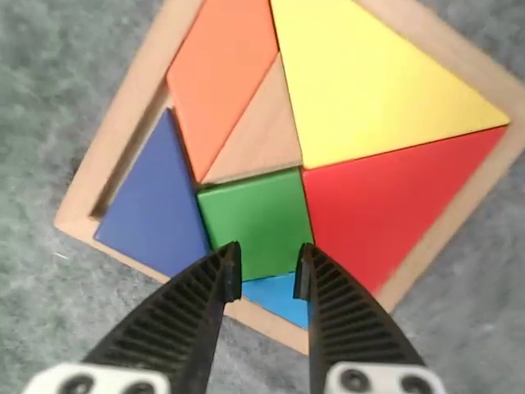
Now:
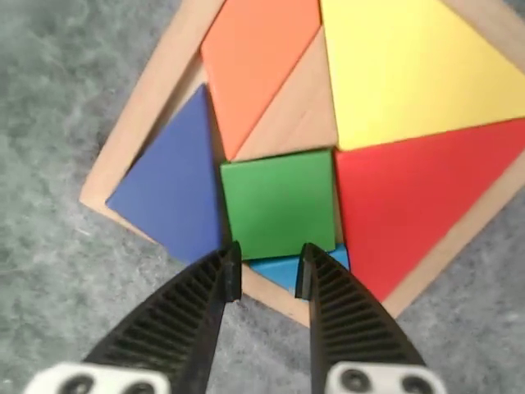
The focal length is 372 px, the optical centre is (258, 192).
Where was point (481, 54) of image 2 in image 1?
[433, 74]
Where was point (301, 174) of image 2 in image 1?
[269, 192]
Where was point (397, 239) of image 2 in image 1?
[366, 253]
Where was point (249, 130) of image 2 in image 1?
[217, 152]
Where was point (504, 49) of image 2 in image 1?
[455, 68]
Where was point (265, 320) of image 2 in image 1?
[245, 339]
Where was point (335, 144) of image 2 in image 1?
[301, 163]
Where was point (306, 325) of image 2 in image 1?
[283, 342]
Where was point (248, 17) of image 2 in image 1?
[210, 46]
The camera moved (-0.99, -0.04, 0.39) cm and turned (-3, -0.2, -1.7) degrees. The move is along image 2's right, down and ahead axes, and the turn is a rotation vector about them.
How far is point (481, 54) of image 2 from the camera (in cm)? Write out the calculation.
Match in image 1: (433, 74)
Lens distortion: small
Corrected for the turn = (433, 74) rotated by (3, 0.2, 1.7) degrees = (442, 57)
Parallax in x = 442 - 481 = -39 px
Pixels from centre = 442 - 258 = 184 px
Depth = (focal length * move right - pixels from centre * move ahead) / parallax = (372 * (-0.99) - 184 * 0.39) / (-39) = (-368.28 - 71.76) / (-39) = -440.04 / (-39) = 11.3 cm
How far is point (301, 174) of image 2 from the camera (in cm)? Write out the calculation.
Match in image 1: (269, 192)
Lens distortion: small
Corrected for the turn = (269, 192) rotated by (3, 0.2, 1.7) degrees = (271, 173)
Parallax in x = 271 - 301 = -30 px
Pixels from centre = 271 - 258 = 13 px
Depth = (focal length * move right - pixels from centre * move ahead) / parallax = (372 * (-0.99) - 13 * 0.39) / (-30) = (-368.28 - 5.07) / (-30) = -373.35 / (-30) = 12.4 cm
